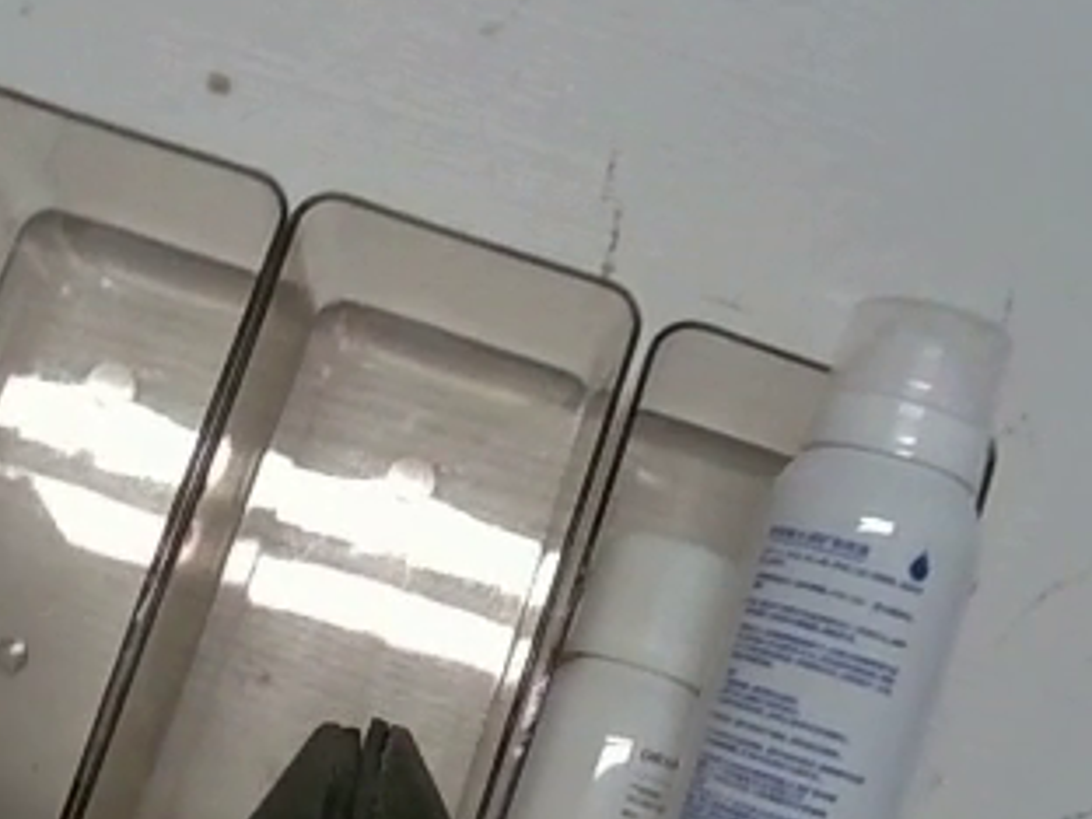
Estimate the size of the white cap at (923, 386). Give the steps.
True span ≈ 3.0 cm
Opposite edges: (840, 364), (992, 406)
Span in pixels = √((992 - 840)² + (406 - 364)²) = 158 px
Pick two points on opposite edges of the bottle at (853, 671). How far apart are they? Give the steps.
True span ≈ 3.8 cm
Opposite edges: (735, 633), (931, 696)
Span in pixels = √((931 - 735)² + (696 - 633)²) = 206 px
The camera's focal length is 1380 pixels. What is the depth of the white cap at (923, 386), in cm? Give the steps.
Depth = focal length × true span / span in pixels = 1380 × 3.0 / 158 = 26.2 cm
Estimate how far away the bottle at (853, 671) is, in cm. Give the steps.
Depth = focal length × true span / span in pixels = 1380 × 3.8 / 206 = 25.5 cm
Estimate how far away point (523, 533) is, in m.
0.345
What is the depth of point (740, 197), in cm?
36.1
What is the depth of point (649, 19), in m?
0.367
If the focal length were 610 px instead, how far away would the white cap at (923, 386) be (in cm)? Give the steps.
Depth = focal length × true span / span in pixels = 610 × 3.0 / 158 = 11.6 cm
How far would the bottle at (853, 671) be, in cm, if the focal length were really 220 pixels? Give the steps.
Depth = focal length × true span / span in pixels = 220 × 3.8 / 206 = 4.1 cm
